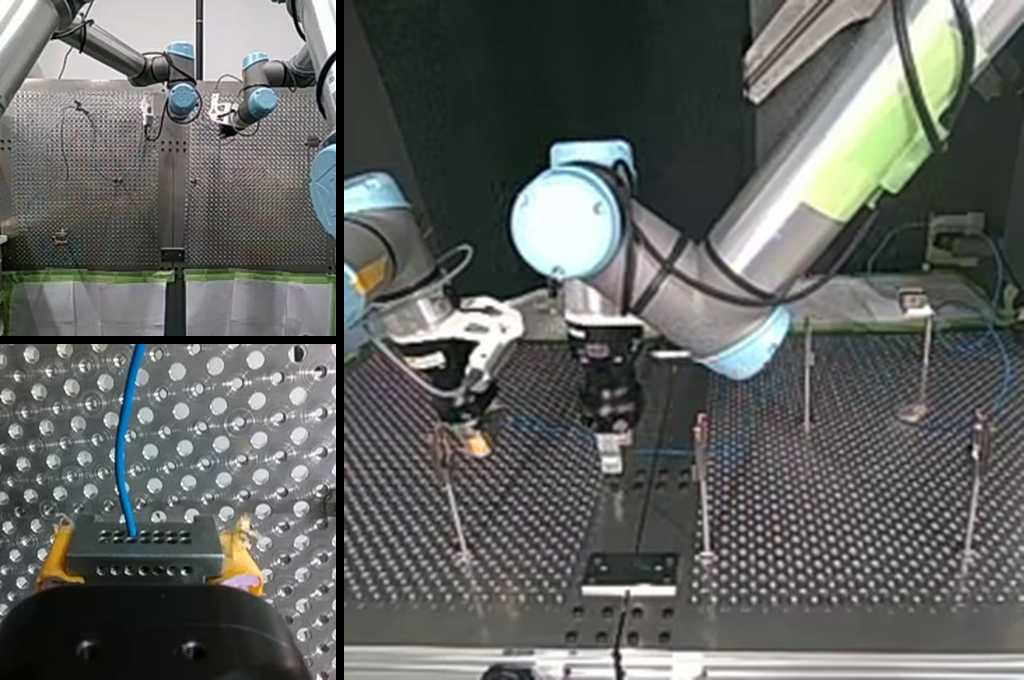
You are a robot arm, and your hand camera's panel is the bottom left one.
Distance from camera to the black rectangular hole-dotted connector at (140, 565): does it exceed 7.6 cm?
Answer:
yes
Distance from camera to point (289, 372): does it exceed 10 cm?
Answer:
yes
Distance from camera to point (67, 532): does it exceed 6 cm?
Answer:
yes
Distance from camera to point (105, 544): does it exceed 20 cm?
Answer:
no
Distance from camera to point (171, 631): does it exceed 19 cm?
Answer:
no
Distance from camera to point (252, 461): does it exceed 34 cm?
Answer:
no
